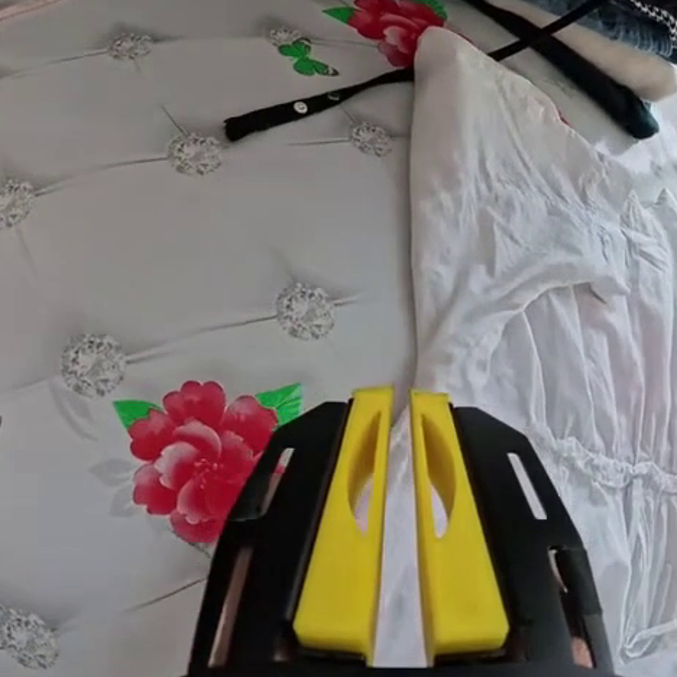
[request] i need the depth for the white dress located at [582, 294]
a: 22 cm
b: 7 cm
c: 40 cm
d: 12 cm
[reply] c
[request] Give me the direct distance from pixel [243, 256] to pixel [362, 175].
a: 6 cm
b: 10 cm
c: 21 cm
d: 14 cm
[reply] d
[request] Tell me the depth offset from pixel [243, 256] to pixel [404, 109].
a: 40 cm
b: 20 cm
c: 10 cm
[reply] c
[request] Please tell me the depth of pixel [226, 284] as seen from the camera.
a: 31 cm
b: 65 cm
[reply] a
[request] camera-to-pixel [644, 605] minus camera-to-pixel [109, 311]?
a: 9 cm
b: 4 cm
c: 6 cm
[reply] c
